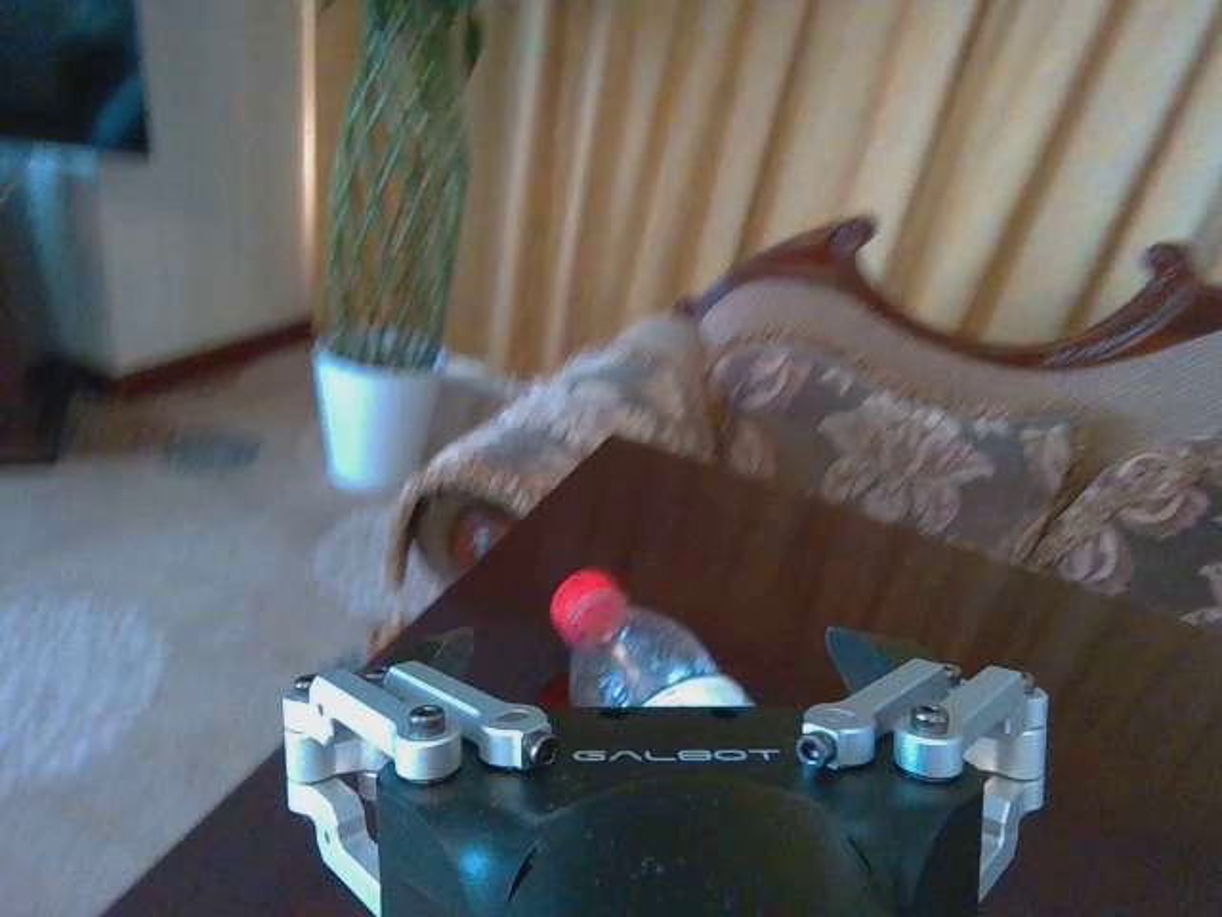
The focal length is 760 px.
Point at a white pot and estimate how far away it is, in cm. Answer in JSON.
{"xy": [375, 409], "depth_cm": 187.6}
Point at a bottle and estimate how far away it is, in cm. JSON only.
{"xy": [638, 658], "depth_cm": 29.8}
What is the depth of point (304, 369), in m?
2.530
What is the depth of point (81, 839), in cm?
106.1
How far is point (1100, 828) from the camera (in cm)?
33.2
